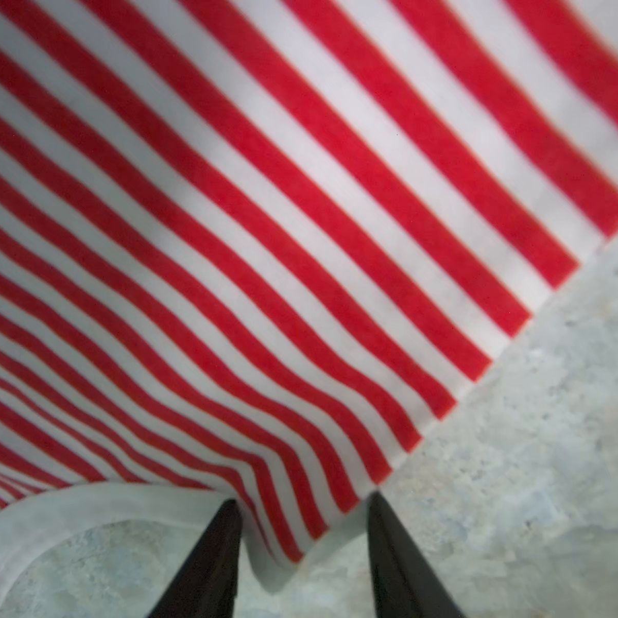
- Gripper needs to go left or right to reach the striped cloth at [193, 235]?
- Left.
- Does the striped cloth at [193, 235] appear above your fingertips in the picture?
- Yes.
